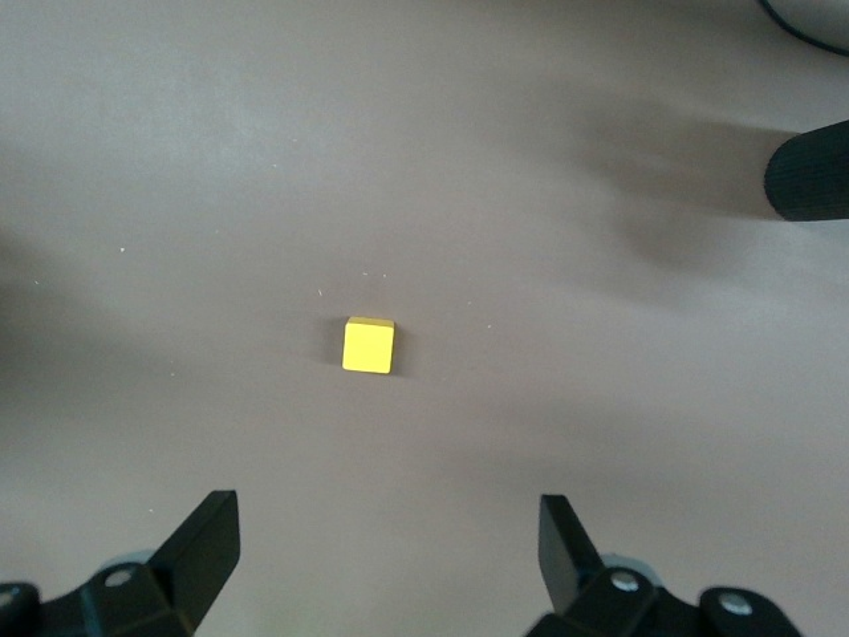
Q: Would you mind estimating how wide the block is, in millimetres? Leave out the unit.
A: 48
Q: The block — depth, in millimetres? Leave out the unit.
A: 532
